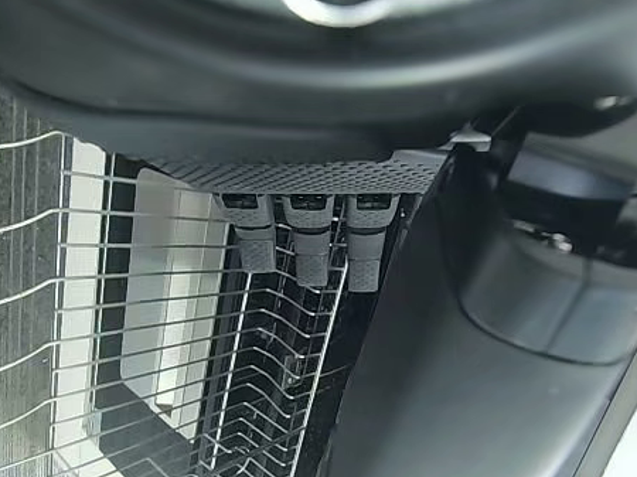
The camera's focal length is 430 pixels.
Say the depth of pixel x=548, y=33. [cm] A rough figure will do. 4
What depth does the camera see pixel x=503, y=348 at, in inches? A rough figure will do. 2
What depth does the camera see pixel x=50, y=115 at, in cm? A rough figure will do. 6
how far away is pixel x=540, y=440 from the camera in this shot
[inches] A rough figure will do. 2
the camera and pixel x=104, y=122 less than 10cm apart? Yes.
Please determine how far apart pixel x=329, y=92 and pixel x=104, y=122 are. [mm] 31
